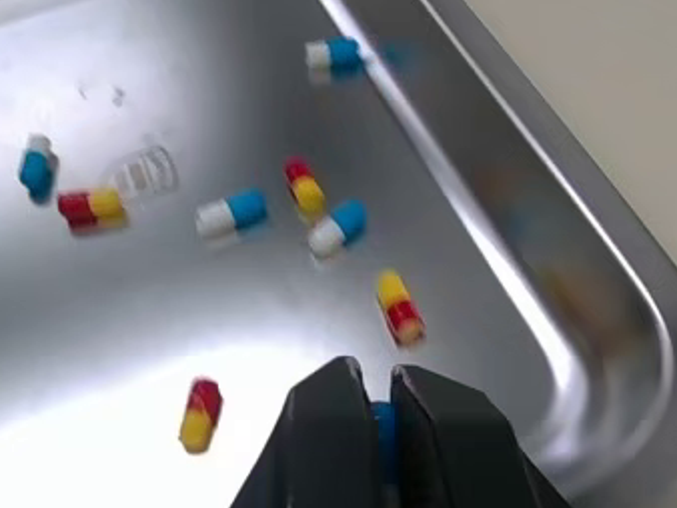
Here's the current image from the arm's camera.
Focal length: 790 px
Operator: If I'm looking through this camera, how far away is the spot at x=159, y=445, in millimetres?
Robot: 195 millimetres.
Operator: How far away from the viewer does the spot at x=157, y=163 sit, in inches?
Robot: 10.0 inches.
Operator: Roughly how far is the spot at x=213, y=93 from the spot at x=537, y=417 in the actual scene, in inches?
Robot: 6.1 inches.
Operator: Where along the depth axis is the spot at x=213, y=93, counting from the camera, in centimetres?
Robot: 27.4 centimetres.
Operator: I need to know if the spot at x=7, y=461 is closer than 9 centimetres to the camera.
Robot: Nope.
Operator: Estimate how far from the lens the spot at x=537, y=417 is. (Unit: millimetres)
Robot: 193 millimetres.
